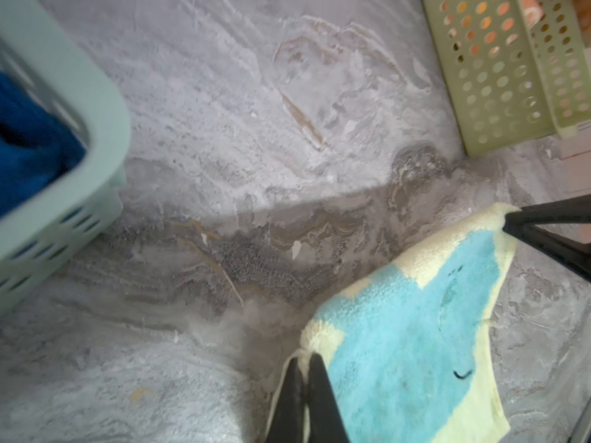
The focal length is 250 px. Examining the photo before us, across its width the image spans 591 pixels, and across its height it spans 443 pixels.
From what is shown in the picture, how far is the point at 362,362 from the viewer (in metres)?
0.164

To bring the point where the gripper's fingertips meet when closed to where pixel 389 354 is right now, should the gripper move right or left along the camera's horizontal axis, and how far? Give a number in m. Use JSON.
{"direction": "right", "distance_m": 0.069}

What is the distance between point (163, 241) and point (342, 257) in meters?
0.125

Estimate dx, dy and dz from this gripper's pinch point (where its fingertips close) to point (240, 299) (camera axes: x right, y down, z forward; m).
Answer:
(-0.038, -0.007, 0.064)

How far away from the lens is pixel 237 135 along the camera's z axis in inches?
6.78

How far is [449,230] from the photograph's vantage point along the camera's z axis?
18.1 centimetres

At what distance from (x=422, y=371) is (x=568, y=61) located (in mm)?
442

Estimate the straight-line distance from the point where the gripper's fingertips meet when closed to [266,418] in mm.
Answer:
89

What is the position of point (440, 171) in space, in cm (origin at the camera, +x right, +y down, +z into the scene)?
(16.4, -5.2, 27.3)

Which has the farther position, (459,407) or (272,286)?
(459,407)

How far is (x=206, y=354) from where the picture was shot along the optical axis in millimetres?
144

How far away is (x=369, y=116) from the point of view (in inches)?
9.18

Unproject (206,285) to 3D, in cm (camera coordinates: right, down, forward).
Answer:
(-5.2, 3.6, 15.0)

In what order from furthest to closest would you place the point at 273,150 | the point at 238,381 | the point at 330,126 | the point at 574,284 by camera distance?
1. the point at 574,284
2. the point at 330,126
3. the point at 273,150
4. the point at 238,381

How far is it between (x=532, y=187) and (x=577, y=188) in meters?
0.249

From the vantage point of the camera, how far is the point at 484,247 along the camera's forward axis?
0.210m

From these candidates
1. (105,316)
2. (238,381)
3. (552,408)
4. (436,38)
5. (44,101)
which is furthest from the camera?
(552,408)

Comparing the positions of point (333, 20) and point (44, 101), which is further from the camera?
point (333, 20)

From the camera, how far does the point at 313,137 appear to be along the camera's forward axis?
20.0cm

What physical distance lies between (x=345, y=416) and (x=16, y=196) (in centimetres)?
19.7

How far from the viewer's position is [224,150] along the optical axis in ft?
0.546

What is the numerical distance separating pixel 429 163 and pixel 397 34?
0.136m

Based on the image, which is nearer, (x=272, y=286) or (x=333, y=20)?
(x=272, y=286)

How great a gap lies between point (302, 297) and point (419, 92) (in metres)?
0.251

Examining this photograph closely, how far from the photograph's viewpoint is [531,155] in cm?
39.8

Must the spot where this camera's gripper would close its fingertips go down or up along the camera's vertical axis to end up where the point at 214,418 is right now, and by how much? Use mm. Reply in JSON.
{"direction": "down", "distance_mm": 52}

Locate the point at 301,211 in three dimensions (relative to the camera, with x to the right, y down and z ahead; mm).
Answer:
(5, -6, 186)
